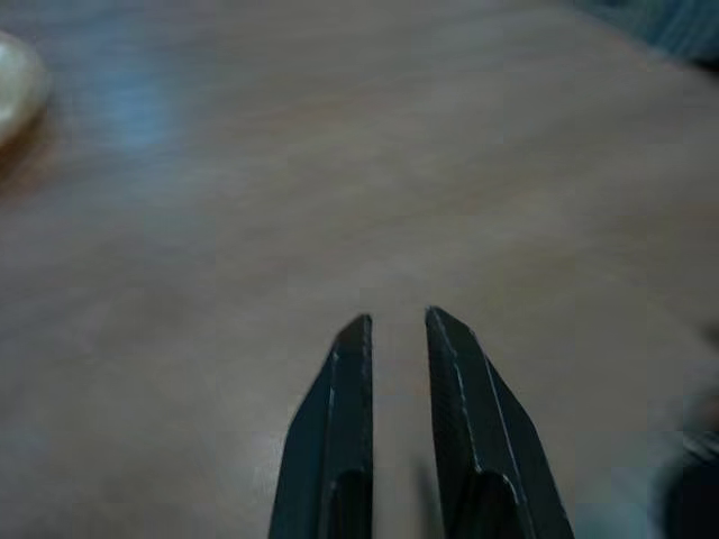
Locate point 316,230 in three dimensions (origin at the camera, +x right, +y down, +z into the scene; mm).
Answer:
(-21, -18, 208)

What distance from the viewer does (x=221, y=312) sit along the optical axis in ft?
0.582

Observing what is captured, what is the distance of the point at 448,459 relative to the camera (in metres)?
0.074

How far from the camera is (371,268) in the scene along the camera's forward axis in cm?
19.4

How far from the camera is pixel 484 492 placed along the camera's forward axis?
0.066 m

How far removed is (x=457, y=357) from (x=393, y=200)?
148mm

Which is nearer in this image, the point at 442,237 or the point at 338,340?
the point at 338,340

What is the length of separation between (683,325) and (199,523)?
189mm

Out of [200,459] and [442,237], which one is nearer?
[200,459]

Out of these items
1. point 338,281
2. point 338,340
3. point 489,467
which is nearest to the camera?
point 489,467

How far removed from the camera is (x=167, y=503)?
13.2 cm

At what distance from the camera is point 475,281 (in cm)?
19.1

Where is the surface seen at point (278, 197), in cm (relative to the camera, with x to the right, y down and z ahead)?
(-4.2, -3.6, 22.3)

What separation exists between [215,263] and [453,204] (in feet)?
0.374

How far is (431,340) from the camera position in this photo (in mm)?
98

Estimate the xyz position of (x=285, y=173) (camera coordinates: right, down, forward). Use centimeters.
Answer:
(-4.0, -5.0, 23.5)

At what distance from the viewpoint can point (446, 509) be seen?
7.3 cm

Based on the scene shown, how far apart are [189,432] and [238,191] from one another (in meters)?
0.120

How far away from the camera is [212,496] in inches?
5.24

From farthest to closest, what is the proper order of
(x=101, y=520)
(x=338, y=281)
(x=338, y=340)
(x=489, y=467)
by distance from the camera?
(x=338, y=281), (x=101, y=520), (x=338, y=340), (x=489, y=467)

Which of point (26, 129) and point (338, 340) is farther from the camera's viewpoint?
point (26, 129)

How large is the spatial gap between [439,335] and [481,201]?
144 mm
